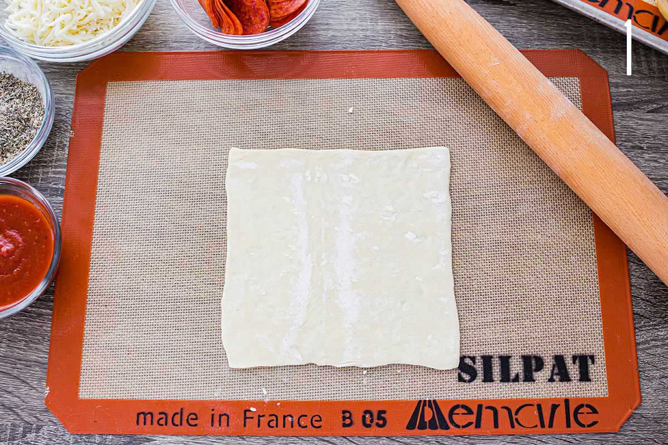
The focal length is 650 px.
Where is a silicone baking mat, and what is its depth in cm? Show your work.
Location: (182, 242)
Edge pixels: (62, 222), (627, 286)
Size in the image = √((627 − 62)² + (286 − 222)²) = 569 px
Actual size ≈ 42.3 cm
Distance = focal length × actual size ÷ size in the image = 650 × 42.3 ÷ 569 = 48.3 cm
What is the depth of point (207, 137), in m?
0.499
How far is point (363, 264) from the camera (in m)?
0.472
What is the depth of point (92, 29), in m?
0.479
